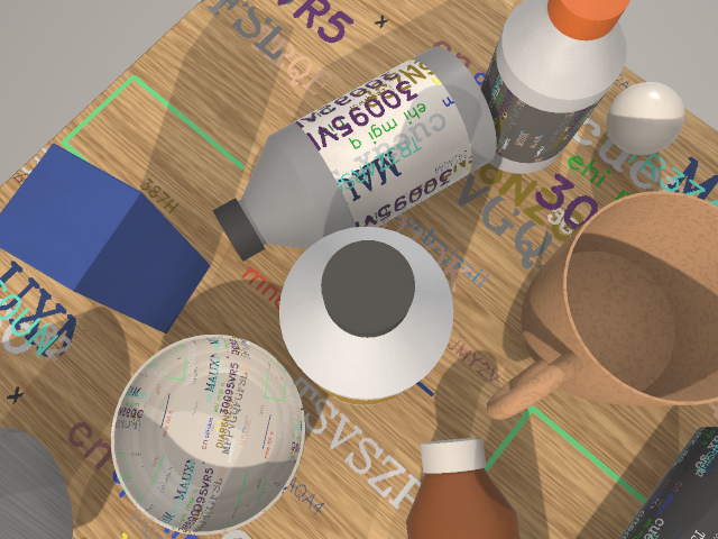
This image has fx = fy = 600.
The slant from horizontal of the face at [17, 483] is 90 degrees.
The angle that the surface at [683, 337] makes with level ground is 85 degrees.
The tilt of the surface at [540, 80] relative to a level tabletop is 56 degrees.
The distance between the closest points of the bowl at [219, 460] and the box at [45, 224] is 0.014 m.
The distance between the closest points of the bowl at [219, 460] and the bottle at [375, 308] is 0.008 m.
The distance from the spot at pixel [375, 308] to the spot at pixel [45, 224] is 0.131 m.
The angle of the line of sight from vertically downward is 14 degrees.
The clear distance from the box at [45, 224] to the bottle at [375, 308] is 0.062 m.
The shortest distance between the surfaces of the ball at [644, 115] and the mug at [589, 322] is 0.053 m.
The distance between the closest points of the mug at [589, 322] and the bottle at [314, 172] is 0.058 m.
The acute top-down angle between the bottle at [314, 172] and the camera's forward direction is 59 degrees.
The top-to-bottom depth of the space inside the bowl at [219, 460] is 0.025 m.
